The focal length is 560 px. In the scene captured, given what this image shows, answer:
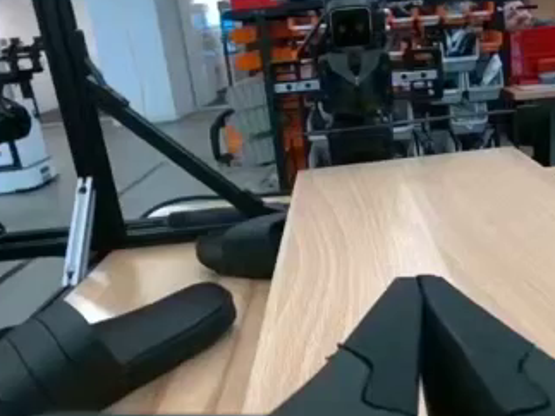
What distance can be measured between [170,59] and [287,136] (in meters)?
2.652

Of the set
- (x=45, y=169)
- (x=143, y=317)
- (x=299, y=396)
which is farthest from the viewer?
(x=45, y=169)

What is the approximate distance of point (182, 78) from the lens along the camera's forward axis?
496.2 centimetres

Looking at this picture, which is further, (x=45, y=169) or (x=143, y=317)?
(x=45, y=169)

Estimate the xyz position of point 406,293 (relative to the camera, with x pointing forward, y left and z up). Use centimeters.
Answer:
(9.3, -2.2, -1.4)

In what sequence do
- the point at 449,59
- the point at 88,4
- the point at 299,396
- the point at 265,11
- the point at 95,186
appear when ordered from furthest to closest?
1. the point at 88,4
2. the point at 265,11
3. the point at 449,59
4. the point at 95,186
5. the point at 299,396

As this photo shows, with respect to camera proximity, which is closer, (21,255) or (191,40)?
(21,255)

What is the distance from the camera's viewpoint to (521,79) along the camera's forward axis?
2.180 m

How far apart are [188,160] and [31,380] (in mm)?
393

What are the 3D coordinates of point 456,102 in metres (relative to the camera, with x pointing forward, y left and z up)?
(2.105, -0.702, 0.414)

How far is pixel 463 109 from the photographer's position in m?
2.121

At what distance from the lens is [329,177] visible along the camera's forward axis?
462 mm

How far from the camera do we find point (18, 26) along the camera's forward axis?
465.8 centimetres

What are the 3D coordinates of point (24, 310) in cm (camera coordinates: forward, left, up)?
(261.5, 108.0, -44.5)

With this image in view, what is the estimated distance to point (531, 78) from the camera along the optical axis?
7.132ft

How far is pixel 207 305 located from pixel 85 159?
331 mm

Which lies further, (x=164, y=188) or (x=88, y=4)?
(x=88, y=4)

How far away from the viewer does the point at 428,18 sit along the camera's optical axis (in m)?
2.068

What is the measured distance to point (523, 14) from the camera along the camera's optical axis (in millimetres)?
2135

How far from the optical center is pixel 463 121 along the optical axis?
7.001 ft

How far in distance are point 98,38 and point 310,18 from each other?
123.40 inches

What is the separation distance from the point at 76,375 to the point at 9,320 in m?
2.353

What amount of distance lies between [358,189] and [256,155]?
2.330 metres
